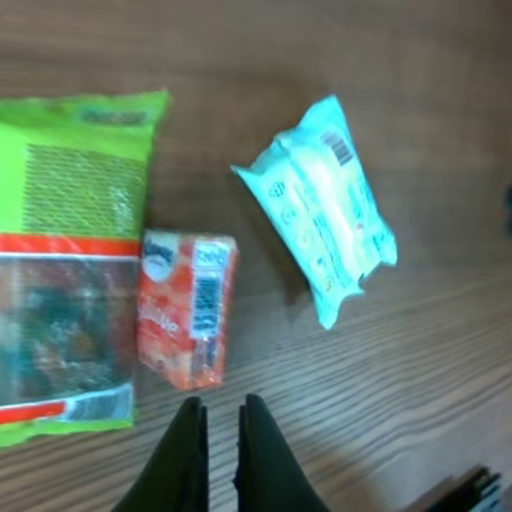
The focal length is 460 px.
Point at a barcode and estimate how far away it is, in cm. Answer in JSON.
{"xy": [206, 290], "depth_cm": 21.4}
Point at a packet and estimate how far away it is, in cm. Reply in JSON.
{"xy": [305, 179], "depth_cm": 27.2}
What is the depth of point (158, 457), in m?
0.069
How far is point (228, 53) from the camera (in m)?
0.265
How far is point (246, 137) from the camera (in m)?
0.280
